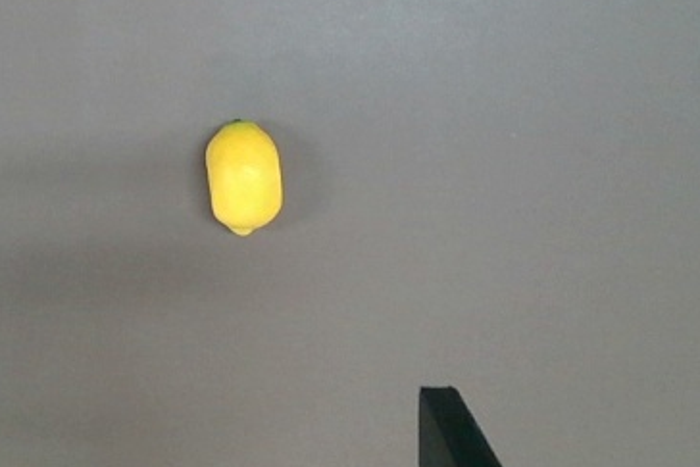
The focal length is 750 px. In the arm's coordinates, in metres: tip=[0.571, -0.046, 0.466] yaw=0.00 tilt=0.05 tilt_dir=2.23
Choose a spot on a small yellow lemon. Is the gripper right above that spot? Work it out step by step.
Small yellow lemon: at (245, 175)
Going straight down, the gripper lands at: (247, 169)
Offset right in the image: about -0.002 m
Offset up in the image: about -0.004 m
Image right, in the arm's axes = (cos(yaw), sin(yaw)) = (cos(0.00), sin(0.00)) = (1.000, 0.000)
Image up, in the arm's axes = (-sin(yaw), cos(yaw)) = (0.000, 1.000)
Move = offset right * image right + offset up * image up = -0.002 * (1.000, 0.000) + (-0.004) * (0.000, 1.000) = (-0.002, -0.004) m
Goal = tip + move = (0.571, -0.046) + (-0.002, -0.004) = (0.569, -0.050) m
Distance to move = sqrt((-0.002)^2 + (-0.004)^2) = 0.004 m
Lined up (within 0.02 m)? 0.004 < 0.02, so yes
